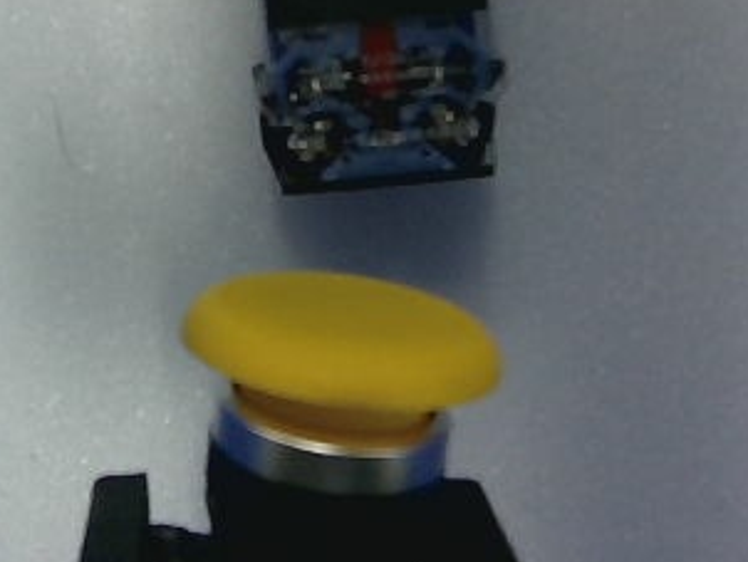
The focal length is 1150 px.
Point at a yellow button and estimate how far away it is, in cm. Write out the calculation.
Pixel: (347, 342)
Endpoints: (186, 317), (499, 367)
Size in pixels = √((499 - 186)² + (367 - 317)²) = 317 px
Actual size ≈ 4.1 cm
Distance from the camera = focal length · actual size / size in pixels = 1150 · 4.1 / 317 = 14.9 cm
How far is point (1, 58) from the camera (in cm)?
20.1
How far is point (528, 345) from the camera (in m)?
0.204
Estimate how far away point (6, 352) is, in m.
0.207
